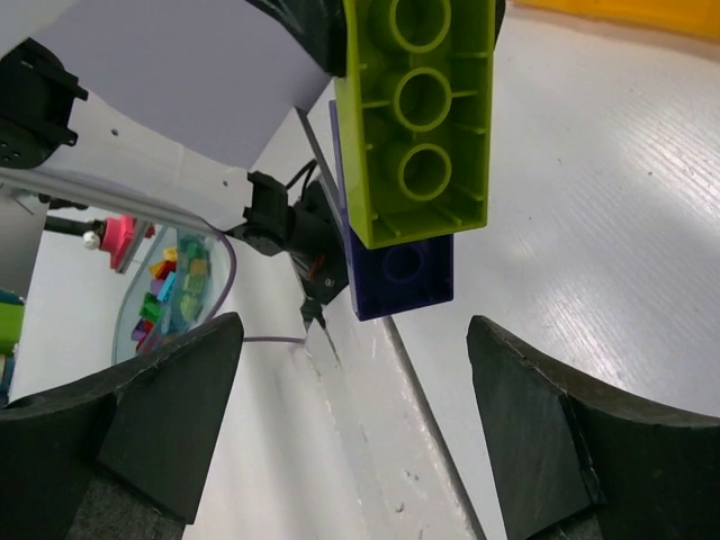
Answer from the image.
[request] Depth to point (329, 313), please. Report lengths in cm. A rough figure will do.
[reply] approx. 59 cm
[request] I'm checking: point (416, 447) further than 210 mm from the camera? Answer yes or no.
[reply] yes
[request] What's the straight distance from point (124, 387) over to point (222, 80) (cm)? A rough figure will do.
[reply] approx. 74 cm
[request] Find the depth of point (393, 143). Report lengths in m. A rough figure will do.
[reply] approx. 0.10 m
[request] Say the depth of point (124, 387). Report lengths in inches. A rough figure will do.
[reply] approx. 3 in
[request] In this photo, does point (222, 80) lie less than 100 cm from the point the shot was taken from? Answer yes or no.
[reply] yes
